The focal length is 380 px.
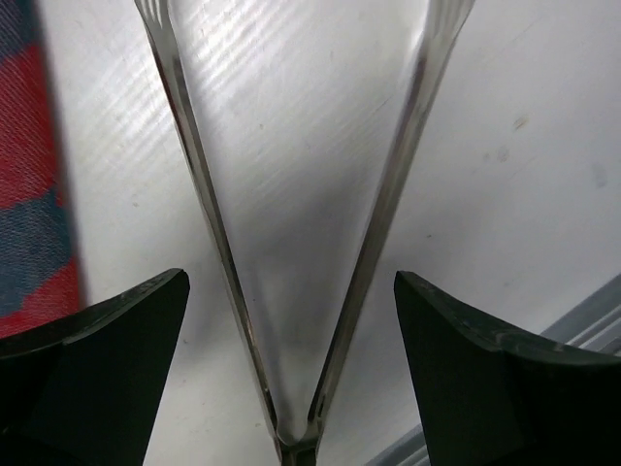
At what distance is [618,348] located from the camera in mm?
221

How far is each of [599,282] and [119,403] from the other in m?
0.236

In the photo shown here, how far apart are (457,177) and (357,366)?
0.363 ft

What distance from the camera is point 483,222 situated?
0.187 meters

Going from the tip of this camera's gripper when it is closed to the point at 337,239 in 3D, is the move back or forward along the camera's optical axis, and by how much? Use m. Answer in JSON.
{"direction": "forward", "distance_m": 0.032}

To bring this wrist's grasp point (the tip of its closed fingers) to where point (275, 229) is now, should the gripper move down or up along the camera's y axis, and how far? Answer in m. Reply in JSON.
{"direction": "up", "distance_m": 0.020}

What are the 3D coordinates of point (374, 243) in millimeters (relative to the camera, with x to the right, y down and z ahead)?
(34, 3, 184)

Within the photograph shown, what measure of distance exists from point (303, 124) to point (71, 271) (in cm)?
11.9

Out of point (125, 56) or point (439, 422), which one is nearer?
point (439, 422)

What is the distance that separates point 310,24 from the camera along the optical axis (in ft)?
0.496

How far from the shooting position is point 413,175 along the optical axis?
17.5cm

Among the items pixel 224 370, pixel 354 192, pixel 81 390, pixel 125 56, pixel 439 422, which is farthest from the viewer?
pixel 224 370

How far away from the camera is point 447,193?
0.590 ft

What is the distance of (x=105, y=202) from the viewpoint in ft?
0.537

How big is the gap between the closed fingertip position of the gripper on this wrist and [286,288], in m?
0.038

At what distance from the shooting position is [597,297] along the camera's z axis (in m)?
0.208

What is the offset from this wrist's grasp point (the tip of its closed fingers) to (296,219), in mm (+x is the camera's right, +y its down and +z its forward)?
(2, -24, 27)

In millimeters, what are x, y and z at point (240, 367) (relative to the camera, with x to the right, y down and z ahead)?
(-33, 68, 198)

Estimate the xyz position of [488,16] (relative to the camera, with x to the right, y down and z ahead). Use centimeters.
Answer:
(7.7, -9.2, 15.7)

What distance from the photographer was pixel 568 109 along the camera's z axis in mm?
173

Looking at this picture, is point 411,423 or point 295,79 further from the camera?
point 411,423

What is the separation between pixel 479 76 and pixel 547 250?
0.097m

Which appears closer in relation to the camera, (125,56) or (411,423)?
(125,56)

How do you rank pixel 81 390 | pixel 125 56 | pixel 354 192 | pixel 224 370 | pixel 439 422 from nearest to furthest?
pixel 81 390 → pixel 439 422 → pixel 125 56 → pixel 354 192 → pixel 224 370

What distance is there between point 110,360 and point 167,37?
0.121 meters

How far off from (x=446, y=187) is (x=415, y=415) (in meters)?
0.134

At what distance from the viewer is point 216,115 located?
15.8cm
